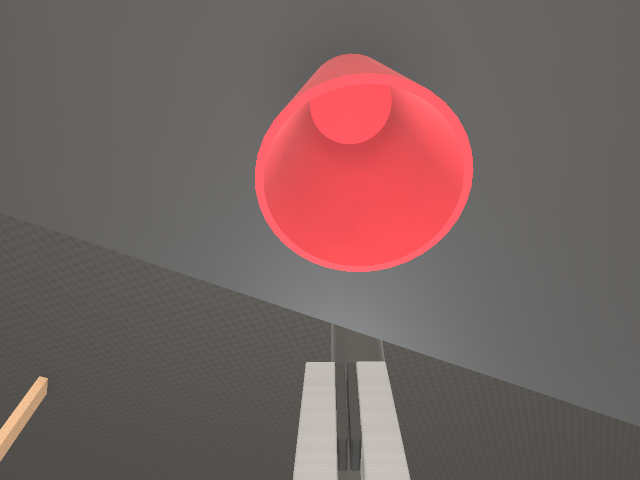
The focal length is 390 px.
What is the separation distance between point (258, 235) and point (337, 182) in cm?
10.0

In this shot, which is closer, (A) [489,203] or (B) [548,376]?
(A) [489,203]

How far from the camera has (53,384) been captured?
192.4 centimetres

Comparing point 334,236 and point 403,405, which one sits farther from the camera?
point 403,405

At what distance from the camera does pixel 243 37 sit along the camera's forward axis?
0.694 ft

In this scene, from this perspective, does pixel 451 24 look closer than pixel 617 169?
Yes

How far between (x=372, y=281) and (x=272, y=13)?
19.4 centimetres

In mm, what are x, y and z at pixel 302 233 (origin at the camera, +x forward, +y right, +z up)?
(160, -7, 3)

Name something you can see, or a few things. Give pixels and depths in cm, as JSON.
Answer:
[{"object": "cup", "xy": [363, 168], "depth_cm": 21.5}]

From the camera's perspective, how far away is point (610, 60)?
213 mm

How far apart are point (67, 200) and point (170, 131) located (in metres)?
0.097

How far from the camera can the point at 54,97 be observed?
0.762ft

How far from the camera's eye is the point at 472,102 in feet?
0.747

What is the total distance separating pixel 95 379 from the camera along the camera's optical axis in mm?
1892

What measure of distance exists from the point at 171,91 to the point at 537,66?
20.8 cm

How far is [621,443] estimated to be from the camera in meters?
2.087

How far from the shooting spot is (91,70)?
0.732 ft

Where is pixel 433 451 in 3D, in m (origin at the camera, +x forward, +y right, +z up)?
(2.182, 0.636, -1.186)
